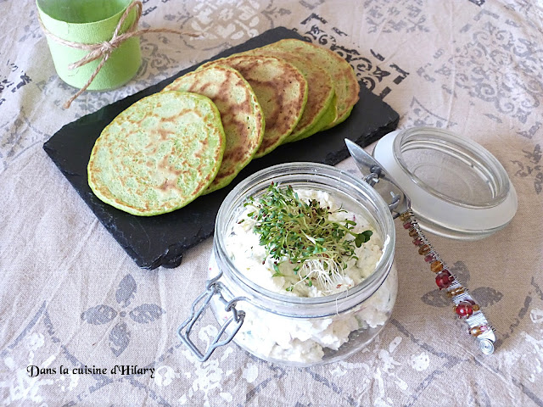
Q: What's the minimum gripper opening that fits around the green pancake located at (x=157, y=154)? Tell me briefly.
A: Looks like 99 mm.
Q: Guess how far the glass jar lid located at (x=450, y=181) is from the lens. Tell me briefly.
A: Around 591 mm.
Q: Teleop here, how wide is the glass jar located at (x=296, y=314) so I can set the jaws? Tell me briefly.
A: Somewhere near 109 mm.
